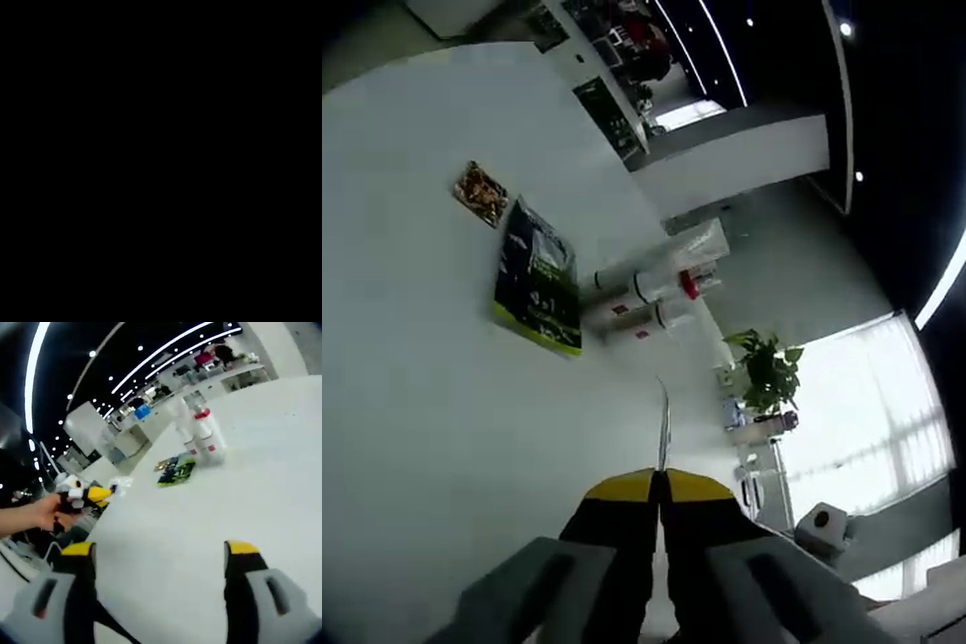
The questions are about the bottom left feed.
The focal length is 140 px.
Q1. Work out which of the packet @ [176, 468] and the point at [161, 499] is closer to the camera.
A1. The point at [161, 499].

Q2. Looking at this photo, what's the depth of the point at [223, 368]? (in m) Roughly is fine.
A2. About 2.11 metres.

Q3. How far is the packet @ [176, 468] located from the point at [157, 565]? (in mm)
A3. About 289 millimetres.

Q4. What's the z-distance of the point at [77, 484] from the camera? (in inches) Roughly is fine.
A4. About 13 inches.

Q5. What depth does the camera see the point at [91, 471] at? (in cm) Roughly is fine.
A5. About 184 centimetres.

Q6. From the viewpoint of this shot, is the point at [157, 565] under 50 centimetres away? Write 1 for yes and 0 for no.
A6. 1

